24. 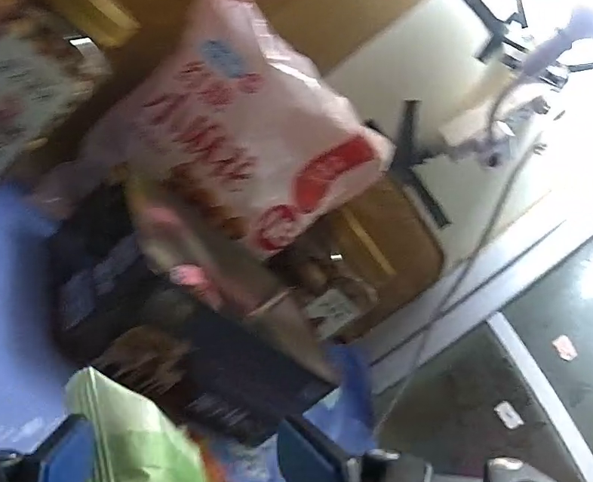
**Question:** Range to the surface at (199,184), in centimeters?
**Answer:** Roughly 41.3 centimeters

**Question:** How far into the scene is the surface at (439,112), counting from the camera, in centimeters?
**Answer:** Roughly 57.7 centimeters

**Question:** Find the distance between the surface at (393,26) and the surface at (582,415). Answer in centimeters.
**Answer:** Roughly 50.1 centimeters

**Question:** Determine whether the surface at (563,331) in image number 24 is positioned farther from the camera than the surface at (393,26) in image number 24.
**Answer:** Yes

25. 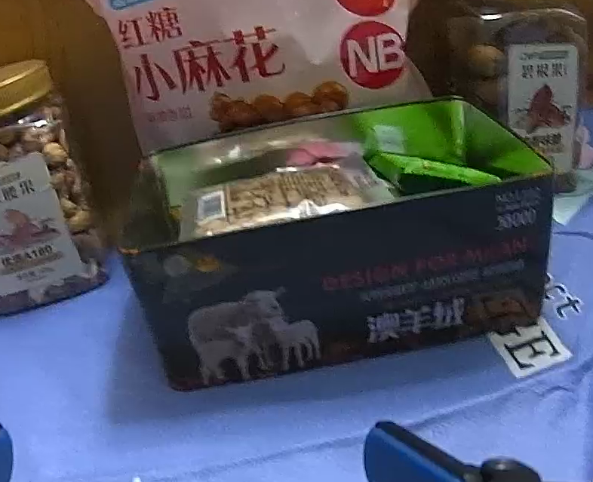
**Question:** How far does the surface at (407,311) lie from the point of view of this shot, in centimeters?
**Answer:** Roughly 25.5 centimeters

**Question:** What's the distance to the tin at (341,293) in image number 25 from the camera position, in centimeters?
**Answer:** Roughly 24.4 centimeters

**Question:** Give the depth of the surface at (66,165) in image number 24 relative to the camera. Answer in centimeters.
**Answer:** Roughly 40.3 centimeters

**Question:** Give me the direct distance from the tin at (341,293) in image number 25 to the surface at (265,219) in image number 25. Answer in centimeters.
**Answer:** Roughly 4.8 centimeters

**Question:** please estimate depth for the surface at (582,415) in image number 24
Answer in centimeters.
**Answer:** Roughly 61.4 centimeters

